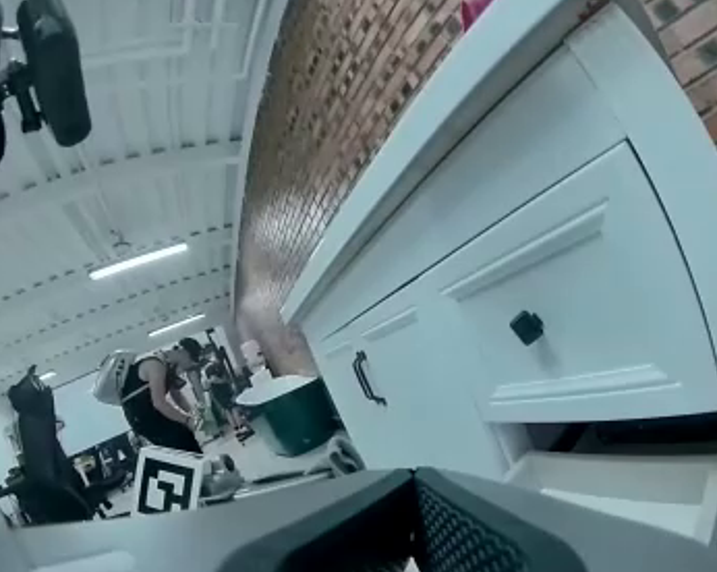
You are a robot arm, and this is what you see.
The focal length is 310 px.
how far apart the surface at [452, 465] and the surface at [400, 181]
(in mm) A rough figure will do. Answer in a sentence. They're about 464 mm apart.
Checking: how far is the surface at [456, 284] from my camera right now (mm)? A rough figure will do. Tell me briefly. Estimated at 356 mm.
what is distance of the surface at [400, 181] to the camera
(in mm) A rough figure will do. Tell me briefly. Approximately 356 mm.
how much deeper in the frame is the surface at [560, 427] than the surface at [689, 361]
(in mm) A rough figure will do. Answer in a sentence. The gap is 270 mm.
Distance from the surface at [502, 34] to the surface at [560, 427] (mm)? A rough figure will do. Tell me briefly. Around 544 mm.
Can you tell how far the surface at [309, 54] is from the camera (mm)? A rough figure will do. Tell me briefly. Close to 1430 mm.
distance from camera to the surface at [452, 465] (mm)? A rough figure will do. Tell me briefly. 474 mm or so.
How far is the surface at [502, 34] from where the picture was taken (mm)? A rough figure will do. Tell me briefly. Approximately 192 mm.
